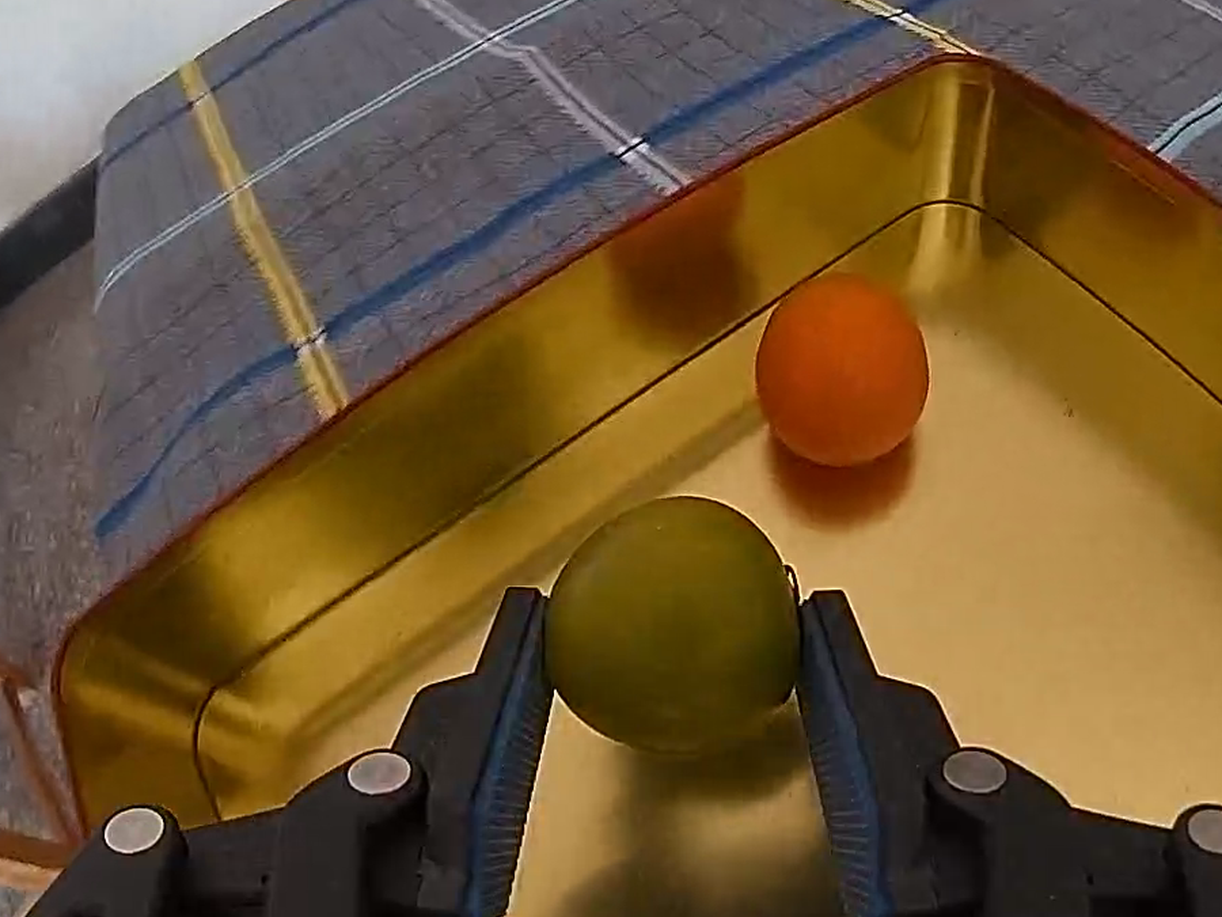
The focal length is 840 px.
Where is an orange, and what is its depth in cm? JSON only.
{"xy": [839, 368], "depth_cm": 15.0}
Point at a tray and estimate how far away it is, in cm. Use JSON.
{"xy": [1187, 541], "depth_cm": 14.7}
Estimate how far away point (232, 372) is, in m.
0.217
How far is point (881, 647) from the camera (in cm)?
15.0
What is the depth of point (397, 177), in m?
0.253
